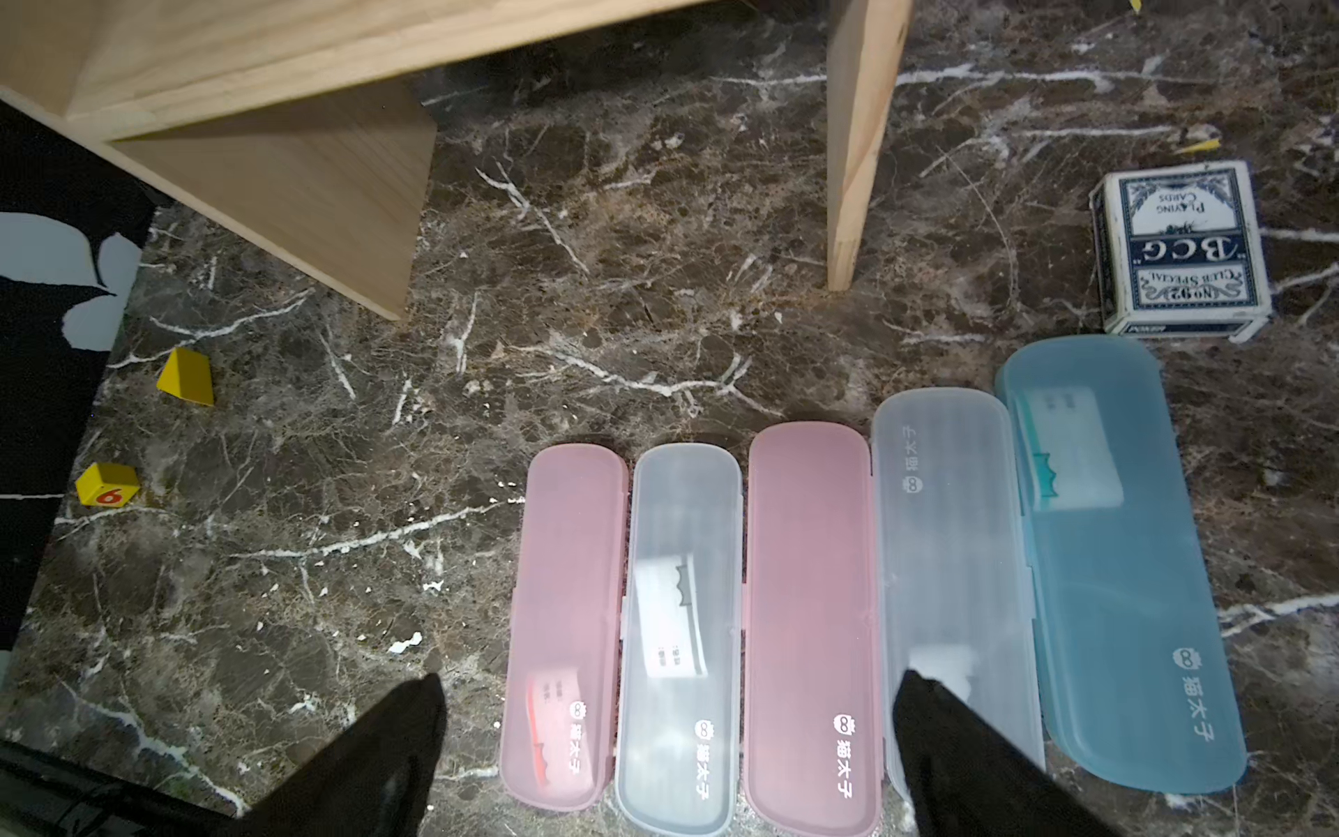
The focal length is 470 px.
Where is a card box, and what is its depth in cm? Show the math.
Pixel: (1181, 247)
Endpoints: (1172, 168), (1190, 336)
Size in pixels = sqrt((1190 - 1172)^2 + (336 - 168)^2) = 169 px
Actual size ≈ 9.5 cm
Depth = focal length * actual size / size in pixels = 470 * 9.5 / 169 = 26.4 cm
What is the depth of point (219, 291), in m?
0.510
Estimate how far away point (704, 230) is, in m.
0.373
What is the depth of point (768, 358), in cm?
33.8
